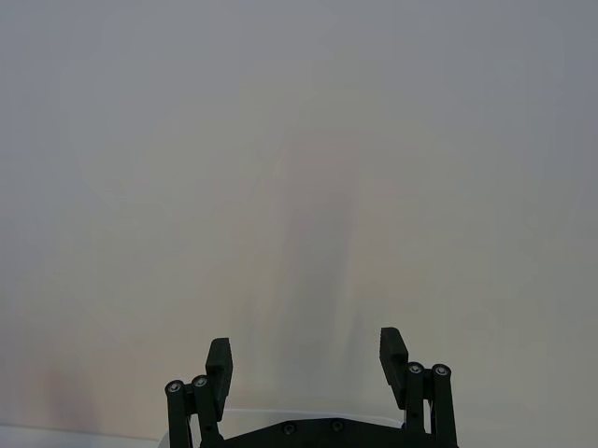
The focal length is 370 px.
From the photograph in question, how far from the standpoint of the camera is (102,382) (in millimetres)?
331

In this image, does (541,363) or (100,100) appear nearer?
(100,100)

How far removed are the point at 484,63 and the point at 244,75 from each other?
123 millimetres

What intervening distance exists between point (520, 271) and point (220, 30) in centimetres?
23.5

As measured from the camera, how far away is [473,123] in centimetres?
19.8

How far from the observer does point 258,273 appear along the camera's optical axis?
25.9cm

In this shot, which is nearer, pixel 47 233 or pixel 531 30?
pixel 531 30

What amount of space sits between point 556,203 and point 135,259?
0.904 ft

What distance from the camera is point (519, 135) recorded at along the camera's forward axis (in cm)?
19.9

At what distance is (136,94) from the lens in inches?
8.09

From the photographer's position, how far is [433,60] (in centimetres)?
18.5

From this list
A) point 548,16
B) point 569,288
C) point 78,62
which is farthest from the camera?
point 569,288

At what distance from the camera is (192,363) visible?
1.017ft

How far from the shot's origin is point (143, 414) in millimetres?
351

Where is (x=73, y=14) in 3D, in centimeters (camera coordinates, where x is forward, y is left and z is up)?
(18.8, 11.5, 10.9)

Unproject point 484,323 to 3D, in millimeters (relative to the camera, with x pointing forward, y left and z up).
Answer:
(266, -137, -72)

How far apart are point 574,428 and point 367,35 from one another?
37.0 cm

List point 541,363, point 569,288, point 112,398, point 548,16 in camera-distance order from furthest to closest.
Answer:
point 112,398, point 541,363, point 569,288, point 548,16

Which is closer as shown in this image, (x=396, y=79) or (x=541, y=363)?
(x=396, y=79)

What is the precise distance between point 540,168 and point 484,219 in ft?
0.135

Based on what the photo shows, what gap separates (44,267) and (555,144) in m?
0.346

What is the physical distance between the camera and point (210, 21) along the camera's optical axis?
0.185 m

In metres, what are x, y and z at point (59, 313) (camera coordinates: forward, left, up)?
(0.293, 0.190, -0.071)
